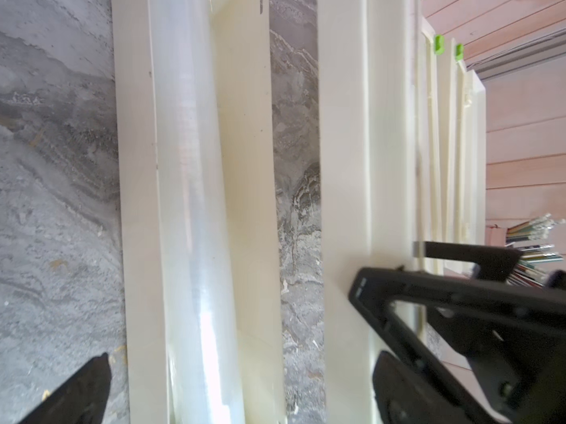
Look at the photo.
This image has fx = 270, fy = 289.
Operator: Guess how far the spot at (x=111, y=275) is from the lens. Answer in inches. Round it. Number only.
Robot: 6
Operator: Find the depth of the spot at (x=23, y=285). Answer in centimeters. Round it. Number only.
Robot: 13
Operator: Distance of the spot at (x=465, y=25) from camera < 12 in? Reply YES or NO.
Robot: NO
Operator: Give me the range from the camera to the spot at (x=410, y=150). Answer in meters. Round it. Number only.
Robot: 0.12
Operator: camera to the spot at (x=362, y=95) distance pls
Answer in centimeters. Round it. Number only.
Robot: 13
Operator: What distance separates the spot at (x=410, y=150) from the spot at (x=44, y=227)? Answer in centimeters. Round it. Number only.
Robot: 19
